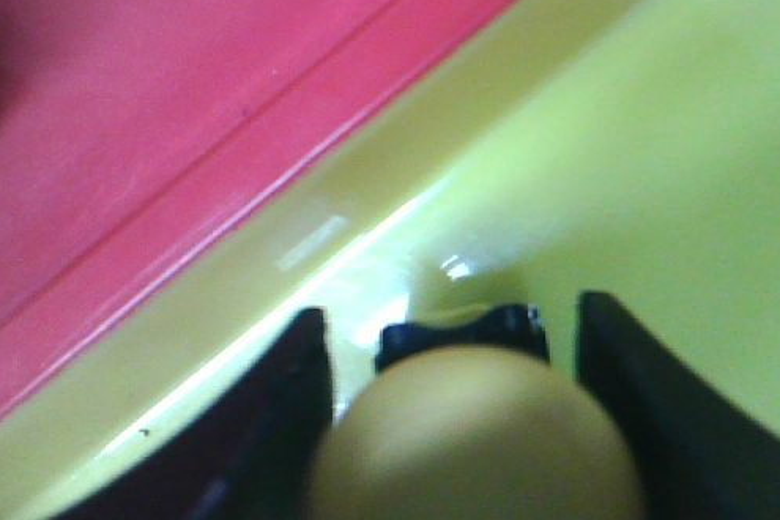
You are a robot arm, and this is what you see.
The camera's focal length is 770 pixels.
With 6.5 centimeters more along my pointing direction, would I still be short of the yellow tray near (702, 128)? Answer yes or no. no
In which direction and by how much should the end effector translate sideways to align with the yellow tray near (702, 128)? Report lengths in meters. It comes to 0.048 meters right.
